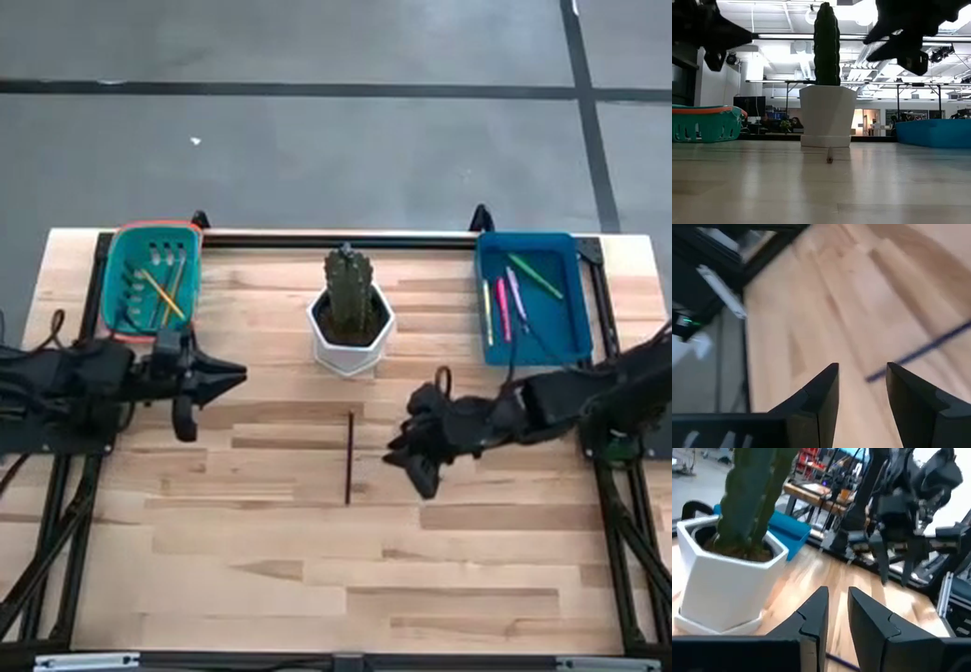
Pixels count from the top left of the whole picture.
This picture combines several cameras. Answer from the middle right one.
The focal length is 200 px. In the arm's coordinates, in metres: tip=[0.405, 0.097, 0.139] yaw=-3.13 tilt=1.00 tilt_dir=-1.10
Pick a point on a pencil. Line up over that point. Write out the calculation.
Pencil: at (935, 342)
Spot straight below the gripper: (931, 407)
Offset right in the picture: about 0.019 m
Offset up in the picture: about 0.071 m
Picture right, in the arm's axes = (cos(yaw), sin(yaw)) = (cos(-3.13), sin(-3.13)) = (-1.000, -0.012)
Picture up, in the arm's axes = (-sin(yaw), cos(yaw)) = (0.012, -1.000)
Move = offset right * picture right + offset up * picture up = 0.019 * (-1.000, -0.012) + 0.071 * (0.012, -1.000) = (-0.018, -0.071) m
Goal = tip + move = (0.405, 0.097) + (-0.018, -0.071) = (0.387, 0.026) m
Distance to move = sqrt((-0.018)^2 + (-0.071)^2) = 0.073 m
Lined up before the move (within 0.02 m)? 0.073 >= 0.02, so no
